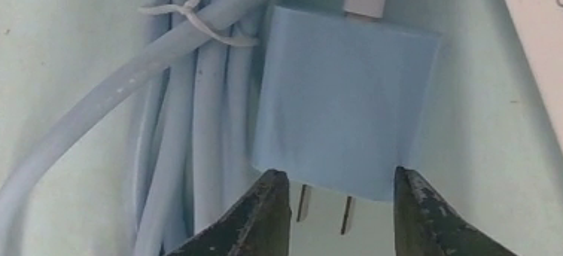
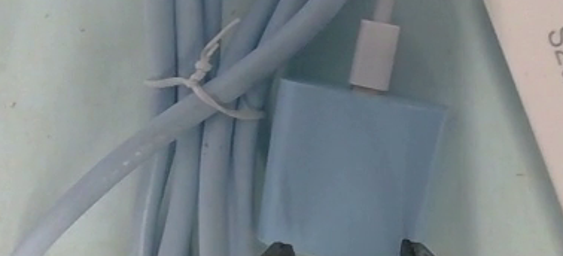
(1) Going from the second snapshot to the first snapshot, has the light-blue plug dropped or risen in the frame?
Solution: Risen.
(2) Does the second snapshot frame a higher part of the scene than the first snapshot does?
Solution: Yes.
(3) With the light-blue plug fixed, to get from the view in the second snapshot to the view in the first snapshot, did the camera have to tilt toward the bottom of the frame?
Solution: Yes.
